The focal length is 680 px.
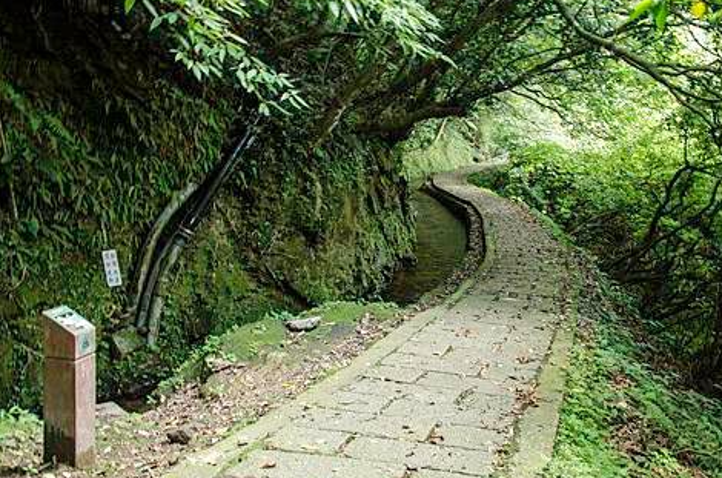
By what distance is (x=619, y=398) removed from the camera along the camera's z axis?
5146 mm

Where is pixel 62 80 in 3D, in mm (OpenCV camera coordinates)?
(-2722, -1447, 6365)

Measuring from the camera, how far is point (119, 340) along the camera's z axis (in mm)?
6864

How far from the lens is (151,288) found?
7.26 meters

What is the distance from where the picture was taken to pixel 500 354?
5.83m

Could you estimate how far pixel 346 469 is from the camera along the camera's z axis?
11.5 feet

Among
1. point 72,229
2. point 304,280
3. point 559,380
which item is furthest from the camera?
point 304,280

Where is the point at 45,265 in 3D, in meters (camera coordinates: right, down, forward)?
(-2.82, 0.23, 6.27)

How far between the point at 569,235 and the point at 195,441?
510 inches

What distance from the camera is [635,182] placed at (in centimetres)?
1251

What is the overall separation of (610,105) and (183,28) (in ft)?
32.4

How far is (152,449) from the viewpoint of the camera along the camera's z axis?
4.20 metres

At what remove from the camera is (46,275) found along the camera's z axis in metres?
6.29

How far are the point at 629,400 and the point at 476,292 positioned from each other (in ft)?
11.5

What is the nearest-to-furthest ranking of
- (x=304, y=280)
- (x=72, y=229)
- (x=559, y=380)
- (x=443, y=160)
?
(x=559, y=380) → (x=72, y=229) → (x=304, y=280) → (x=443, y=160)

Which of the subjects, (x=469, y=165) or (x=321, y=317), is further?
(x=469, y=165)

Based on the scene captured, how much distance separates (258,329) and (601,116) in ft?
30.7

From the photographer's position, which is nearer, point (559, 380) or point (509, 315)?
point (559, 380)

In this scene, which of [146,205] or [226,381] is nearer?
[226,381]

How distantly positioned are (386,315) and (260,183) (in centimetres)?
268

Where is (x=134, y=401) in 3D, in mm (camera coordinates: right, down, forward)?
(-2153, 1551, 6634)

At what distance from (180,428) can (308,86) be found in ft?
16.6

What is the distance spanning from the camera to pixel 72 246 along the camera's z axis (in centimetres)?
654
